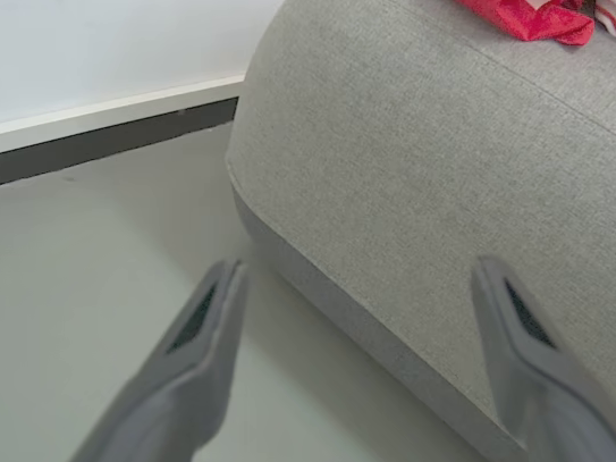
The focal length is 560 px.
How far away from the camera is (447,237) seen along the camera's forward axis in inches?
14.99

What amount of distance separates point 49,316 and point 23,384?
0.224 ft

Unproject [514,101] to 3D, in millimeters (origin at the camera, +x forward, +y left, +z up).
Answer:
(347, -133, 83)

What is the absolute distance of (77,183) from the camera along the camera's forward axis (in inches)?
24.67

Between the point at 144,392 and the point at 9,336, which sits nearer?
the point at 144,392

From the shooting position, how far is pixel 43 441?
41.9 centimetres

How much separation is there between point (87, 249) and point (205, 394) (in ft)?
1.717

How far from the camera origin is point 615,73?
1.145 feet

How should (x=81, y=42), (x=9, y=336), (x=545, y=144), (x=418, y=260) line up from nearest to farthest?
(x=545, y=144) → (x=418, y=260) → (x=9, y=336) → (x=81, y=42)

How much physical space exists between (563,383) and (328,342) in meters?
0.500

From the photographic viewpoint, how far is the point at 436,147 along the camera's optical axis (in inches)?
14.56

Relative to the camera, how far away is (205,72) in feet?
2.356

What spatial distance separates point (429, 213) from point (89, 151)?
43.3 centimetres

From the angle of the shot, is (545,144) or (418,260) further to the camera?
(418,260)

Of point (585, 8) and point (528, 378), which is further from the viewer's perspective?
point (585, 8)

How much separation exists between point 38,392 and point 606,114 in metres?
0.460

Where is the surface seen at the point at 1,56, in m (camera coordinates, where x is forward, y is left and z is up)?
(0.512, 0.276, 0.158)

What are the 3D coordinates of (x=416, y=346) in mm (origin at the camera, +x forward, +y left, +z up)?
(437, -88, -93)

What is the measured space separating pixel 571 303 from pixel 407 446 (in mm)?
234

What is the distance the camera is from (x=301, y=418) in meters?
0.493

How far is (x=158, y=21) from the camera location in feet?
2.017

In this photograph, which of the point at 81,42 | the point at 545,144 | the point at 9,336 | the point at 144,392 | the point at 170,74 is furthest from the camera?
the point at 170,74

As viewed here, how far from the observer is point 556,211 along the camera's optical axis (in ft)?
1.094
